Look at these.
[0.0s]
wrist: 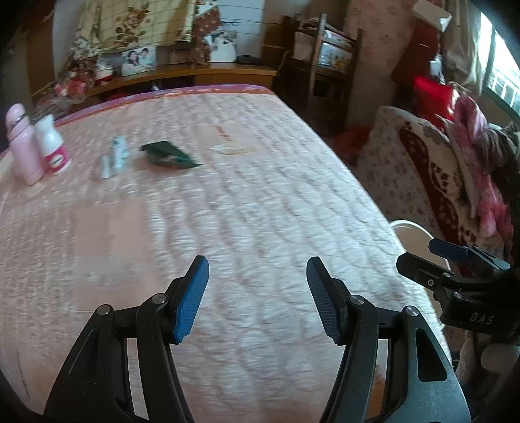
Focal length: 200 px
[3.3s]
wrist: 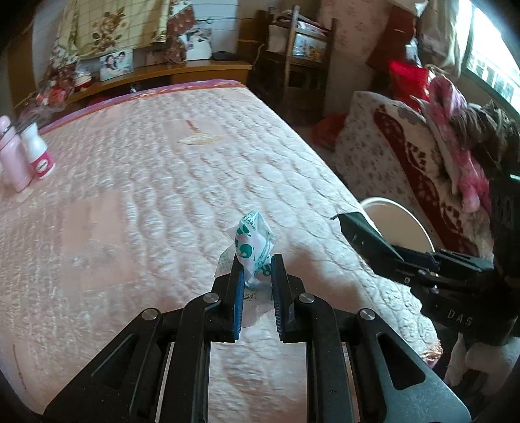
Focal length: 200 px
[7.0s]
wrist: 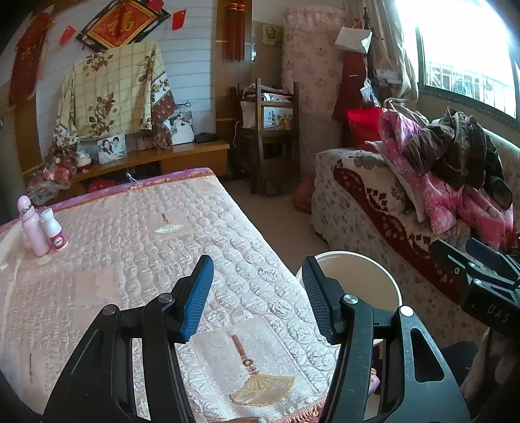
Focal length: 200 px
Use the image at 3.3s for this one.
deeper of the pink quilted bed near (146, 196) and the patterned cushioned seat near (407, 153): patterned cushioned seat
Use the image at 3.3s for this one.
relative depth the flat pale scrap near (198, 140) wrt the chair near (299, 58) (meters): -0.728
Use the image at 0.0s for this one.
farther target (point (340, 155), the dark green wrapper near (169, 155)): point (340, 155)
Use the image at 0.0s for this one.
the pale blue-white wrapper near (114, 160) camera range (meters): 0.216
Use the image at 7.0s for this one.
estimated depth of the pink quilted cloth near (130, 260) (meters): 0.327
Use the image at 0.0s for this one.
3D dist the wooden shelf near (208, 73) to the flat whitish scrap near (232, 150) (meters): 1.098
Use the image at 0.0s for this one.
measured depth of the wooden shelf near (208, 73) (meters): 1.015
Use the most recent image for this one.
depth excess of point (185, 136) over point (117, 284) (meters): 1.267
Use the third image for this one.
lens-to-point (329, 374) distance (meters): 0.166
